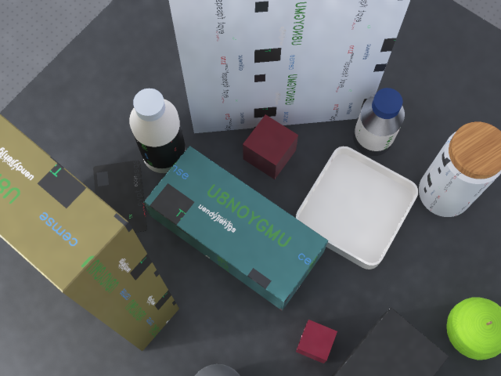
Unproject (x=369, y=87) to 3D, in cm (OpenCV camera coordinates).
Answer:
(12.7, -10.8, 73.1)

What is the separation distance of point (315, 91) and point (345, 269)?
0.196 metres

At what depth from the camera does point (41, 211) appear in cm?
42.9

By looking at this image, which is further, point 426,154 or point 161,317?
point 426,154

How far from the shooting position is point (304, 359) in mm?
711

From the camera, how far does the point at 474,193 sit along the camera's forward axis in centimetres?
68.3

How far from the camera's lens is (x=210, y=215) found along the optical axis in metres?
0.711

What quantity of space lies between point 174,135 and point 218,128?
9.5 centimetres

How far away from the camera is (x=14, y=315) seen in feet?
2.386

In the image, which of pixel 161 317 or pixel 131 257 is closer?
pixel 131 257

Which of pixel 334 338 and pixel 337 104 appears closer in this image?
pixel 334 338

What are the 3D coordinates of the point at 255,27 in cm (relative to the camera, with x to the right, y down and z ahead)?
(0.4, -14.2, 60.0)

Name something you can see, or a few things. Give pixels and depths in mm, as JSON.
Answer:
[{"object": "block", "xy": [269, 146], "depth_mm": 745}, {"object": "card", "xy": [123, 191], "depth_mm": 773}]

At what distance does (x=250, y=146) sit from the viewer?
745 millimetres

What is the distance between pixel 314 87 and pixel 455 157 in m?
0.166

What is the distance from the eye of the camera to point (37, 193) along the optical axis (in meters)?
0.433

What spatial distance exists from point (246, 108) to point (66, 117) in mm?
220

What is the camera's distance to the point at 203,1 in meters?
0.558
